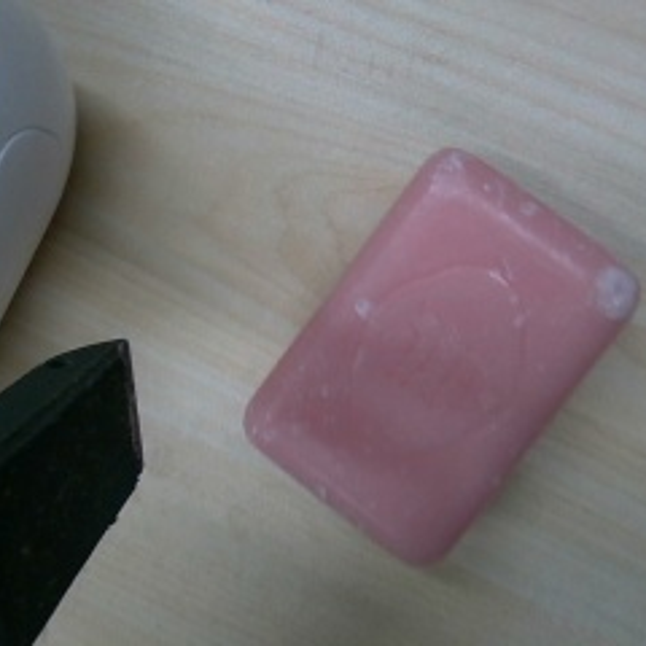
how wide would u say the pink soap is
Give it in centimetres. Roughly is fine. Number only.
5
What is the true length of the pink soap, not its size in pixels in centimetres? Roughly is fine. Number only.
8
The pink soap is how far from the camera in centimetres? Roughly is fine. Number only.
12
